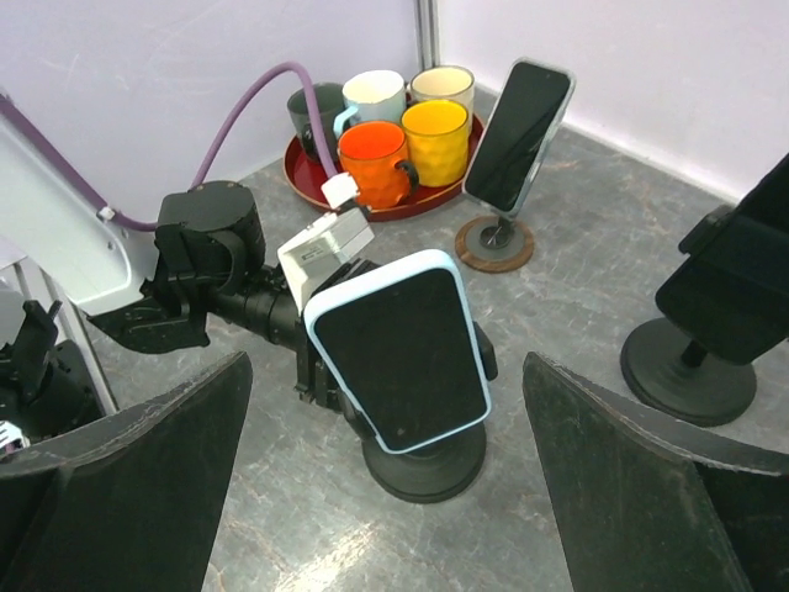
> How far away from the viewer does the phone @ (533, 101) sit? Use a full sentence.
The depth at the phone @ (533, 101) is 480mm.
> How far is the stand @ (672, 375) from where the fingertips are? Use a full sentence.
The separation between the fingertips and the stand @ (672, 375) measures 386mm.
> how far is the phone @ (533, 101) off the gripper centerline, left or right? Use a full sentence.
I need to move sideways to line up with the phone @ (533, 101), and the move is 146mm right.
